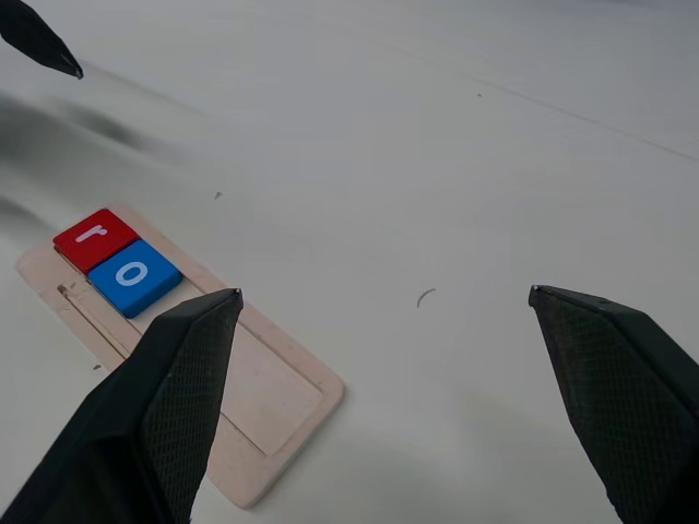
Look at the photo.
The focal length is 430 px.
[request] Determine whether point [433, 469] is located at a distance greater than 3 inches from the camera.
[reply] yes
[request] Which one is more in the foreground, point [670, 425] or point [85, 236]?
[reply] That's point [670, 425].
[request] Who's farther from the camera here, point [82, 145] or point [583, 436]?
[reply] Point [82, 145] is more distant.
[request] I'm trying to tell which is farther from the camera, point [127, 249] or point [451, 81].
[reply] Point [451, 81], I'd say.
